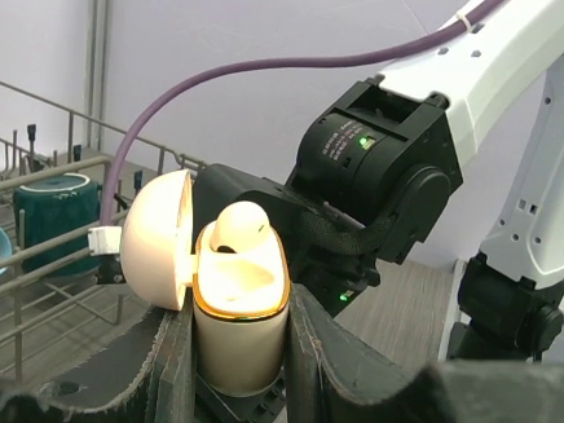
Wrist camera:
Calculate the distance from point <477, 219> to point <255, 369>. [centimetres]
About 75 centimetres
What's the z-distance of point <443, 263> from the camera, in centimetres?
About 84 centimetres
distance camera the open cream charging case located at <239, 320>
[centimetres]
About 11 centimetres
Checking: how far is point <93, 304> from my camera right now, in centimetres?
About 53 centimetres
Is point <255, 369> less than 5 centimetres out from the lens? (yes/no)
No
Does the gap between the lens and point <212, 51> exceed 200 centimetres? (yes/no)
No
